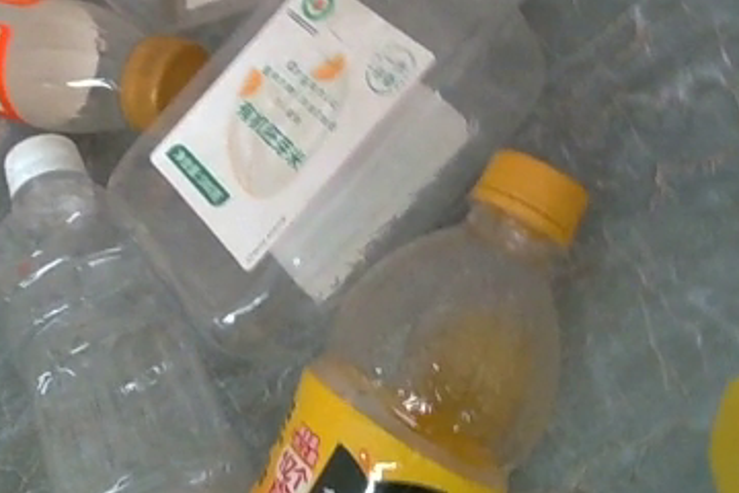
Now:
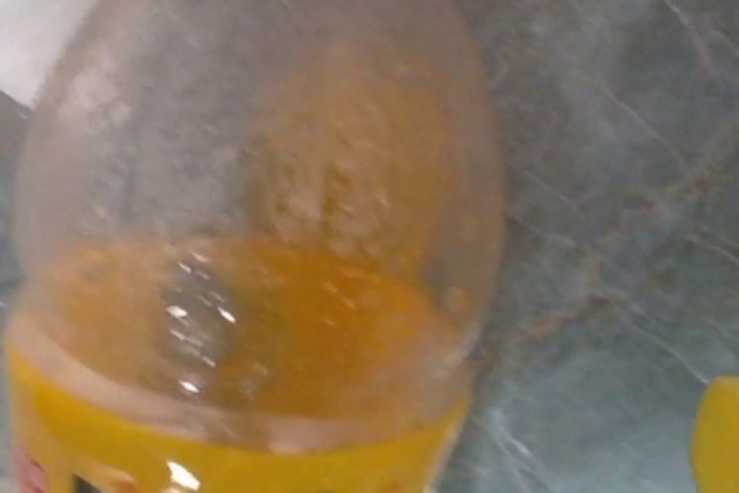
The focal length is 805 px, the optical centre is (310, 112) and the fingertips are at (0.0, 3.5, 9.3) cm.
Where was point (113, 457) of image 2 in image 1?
[363, 439]
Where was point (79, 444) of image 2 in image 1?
[348, 429]
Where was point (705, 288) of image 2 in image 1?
out of view
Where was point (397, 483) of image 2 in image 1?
out of view
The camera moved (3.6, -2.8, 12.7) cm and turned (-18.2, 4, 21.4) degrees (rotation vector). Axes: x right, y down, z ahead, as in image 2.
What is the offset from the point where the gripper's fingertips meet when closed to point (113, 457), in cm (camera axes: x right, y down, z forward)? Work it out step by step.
Match in image 1: (363, 439)
Lens distortion: small
Corrected for the turn = (363, 439) rotated by (18.2, -4, -21.4) degrees = (368, 143)
Parallax in y = 143 - 457 = -314 px
Pixels from centre = 143 - 112 = 31 px
Depth = (focal length * move down - pixels from centre * move ahead) / parallax = (805 * (-2.8) - 31 * 12.7) / (-314) = (-2254 - 393.7) / (-314) = -2647.7 / (-314) = 8.4 cm
Right of the camera = (x - centre x) * depth / focal length = (113 - 310) * 8.4 / 805 = -2.1 cm
Down from the camera = (y - centre y) * depth / focal length = (457 - 112) * 8.4 / 805 = 3.6 cm
Offset = (right, down, depth) - fingertips = (-2.1, 3.6, 8.4) - (0.0, 3.5, 9.3) = (-2.1, 0.1, -0.9) cm
Is that point where the fingertips would close? maybe
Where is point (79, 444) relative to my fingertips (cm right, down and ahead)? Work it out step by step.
Match in image 1: (348, 429)
Lens distortion: small
Corrected for the turn = (348, 429) rotated by (18.2, -4, -21.4) degrees = (352, 140)
Parallax in y = 140 - 444 = -304 px
Pixels from centre = 140 - 112 = 28 px
Depth = (focal length * move down - pixels from centre * move ahead) / parallax = (805 * (-2.8) - 28 * 12.7) / (-304) = (-2254 - 355.6) / (-304) = -2609.6 / (-304) = 8.6 cm
Right of the camera = (x - centre x) * depth / focal length = (79 - 310) * 8.6 / 805 = -2.5 cm
Down from the camera = (y - centre y) * depth / focal length = (444 - 112) * 8.6 / 805 = 3.5 cm
Offset = (right, down, depth) - fingertips = (-2.5, 3.5, 8.6) - (0.0, 3.5, 9.3) = (-2.5, 0.0, -0.7) cm
Is that point where the fingertips would close? maybe
